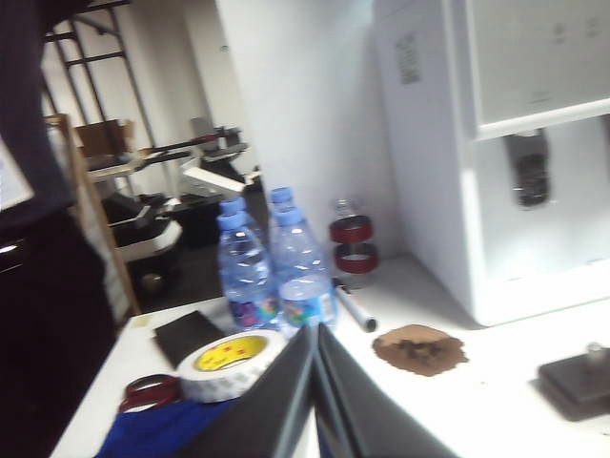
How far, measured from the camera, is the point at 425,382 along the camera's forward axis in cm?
42.7

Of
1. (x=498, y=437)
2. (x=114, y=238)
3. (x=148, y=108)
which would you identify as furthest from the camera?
(x=148, y=108)

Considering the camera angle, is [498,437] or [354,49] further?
[354,49]

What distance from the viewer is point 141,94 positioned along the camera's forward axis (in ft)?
14.277

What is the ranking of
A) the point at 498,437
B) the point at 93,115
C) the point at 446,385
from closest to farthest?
the point at 498,437 < the point at 446,385 < the point at 93,115

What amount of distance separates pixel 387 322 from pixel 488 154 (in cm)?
23.3

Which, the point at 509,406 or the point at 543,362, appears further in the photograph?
the point at 543,362

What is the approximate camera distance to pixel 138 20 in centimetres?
417.6

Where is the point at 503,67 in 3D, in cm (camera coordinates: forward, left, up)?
(37.5, -16.4, 14.1)

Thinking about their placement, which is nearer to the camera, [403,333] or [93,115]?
[403,333]

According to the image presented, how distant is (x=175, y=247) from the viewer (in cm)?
314.4

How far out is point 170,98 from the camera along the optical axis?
14.567ft

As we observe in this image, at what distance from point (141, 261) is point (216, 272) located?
0.500m

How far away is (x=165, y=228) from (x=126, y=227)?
0.253 metres

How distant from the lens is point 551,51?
37.5cm

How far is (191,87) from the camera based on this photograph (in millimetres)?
4465

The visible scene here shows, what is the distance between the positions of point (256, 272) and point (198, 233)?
10.186ft

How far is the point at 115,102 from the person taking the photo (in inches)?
160.69

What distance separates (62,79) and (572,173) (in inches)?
171.38

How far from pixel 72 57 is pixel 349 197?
13.413 ft

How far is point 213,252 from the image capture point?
3.302 metres

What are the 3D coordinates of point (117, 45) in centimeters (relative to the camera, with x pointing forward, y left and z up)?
(400.1, 180.0, 170.4)

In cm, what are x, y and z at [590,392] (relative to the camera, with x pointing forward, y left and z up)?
(34.8, -22.3, -13.0)
